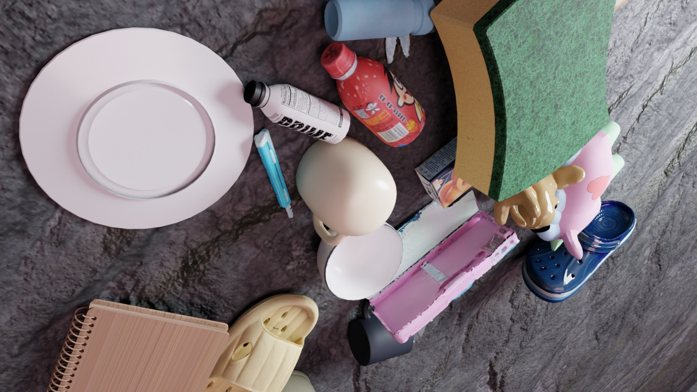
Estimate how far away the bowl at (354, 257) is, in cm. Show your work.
Edges: (318, 270), (403, 247)
Real size ≈ 11.4 cm
Apparent size = √((403 − 318)² + (270 − 247)²) = 88 px
Focal length ≈ 500 px
Depth = focal length × real size / apparent size = 500 × 11.4 / 88 = 64.8 cm
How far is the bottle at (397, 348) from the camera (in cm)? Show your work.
Edges: (376, 326), (426, 326)
Real size ≈ 8.4 cm
Apparent size = 426 − 376 = 50 px
Depth = focal length × real size / apparent size = 500 × 8.4 / 50 = 84.0 cm
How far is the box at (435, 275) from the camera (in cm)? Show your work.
Edges: (372, 311), (486, 213)
Real size ≈ 21.3 cm
Apparent size = √((486 − 372)² + (311 − 213)²) = 150 px
Depth = focal length × real size / apparent size = 500 × 21.3 / 150 = 71.0 cm
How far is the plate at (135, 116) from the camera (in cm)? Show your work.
Edges: (19, 128), (253, 128)
Real size ≈ 22.4 cm
Apparent size = 253 − 19 = 234 px
Depth = focal length × real size / apparent size = 500 × 22.4 / 234 = 47.9 cm
